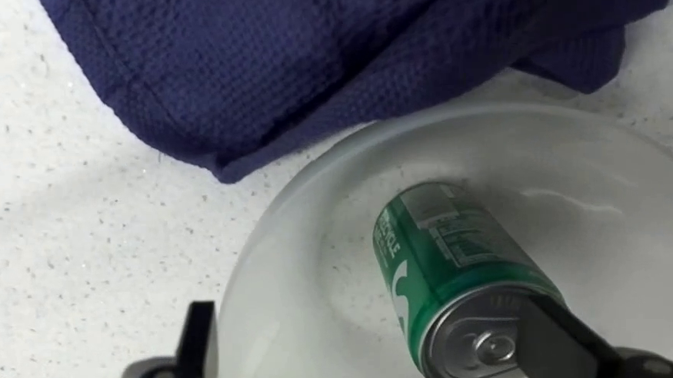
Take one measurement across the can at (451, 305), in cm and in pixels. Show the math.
Real span ≈ 5.6 cm
Endpoints: (407, 346), (519, 246)
Apparent span = √((519 - 407)² + (346 - 246)²) = 150 px
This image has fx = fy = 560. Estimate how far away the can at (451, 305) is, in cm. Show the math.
Depth = focal length · real span / apparent span = 560 · 5.6 / 150 = 20.9 cm
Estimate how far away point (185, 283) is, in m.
0.314
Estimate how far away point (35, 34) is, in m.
0.254
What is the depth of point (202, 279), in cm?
31.2
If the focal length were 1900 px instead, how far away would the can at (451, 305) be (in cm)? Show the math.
Depth = focal length · real span / apparent span = 1900 · 5.6 / 150 = 70.9 cm
